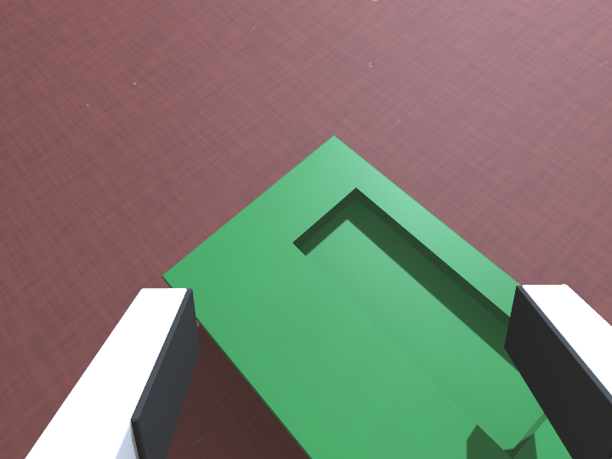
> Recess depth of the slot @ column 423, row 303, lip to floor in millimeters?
About 7 mm
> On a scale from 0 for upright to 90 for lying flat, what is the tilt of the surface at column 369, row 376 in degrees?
About 90 deg
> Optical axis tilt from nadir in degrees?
About 27 deg
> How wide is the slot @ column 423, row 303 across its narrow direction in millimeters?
About 26 mm
